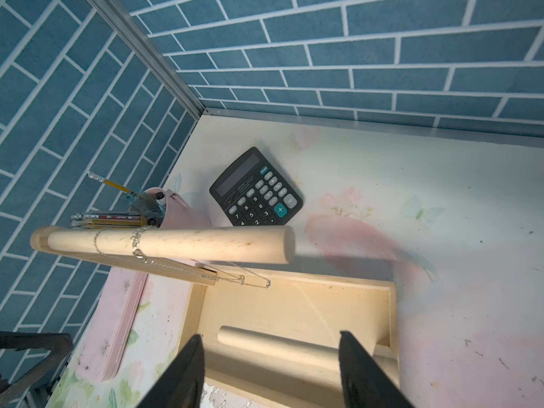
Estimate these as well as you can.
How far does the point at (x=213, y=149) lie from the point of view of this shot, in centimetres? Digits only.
53
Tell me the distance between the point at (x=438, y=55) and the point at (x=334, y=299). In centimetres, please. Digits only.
31
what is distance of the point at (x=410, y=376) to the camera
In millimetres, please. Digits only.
262
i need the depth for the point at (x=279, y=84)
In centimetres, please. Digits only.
44
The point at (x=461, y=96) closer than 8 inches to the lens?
No
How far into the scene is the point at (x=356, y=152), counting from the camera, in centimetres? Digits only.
39
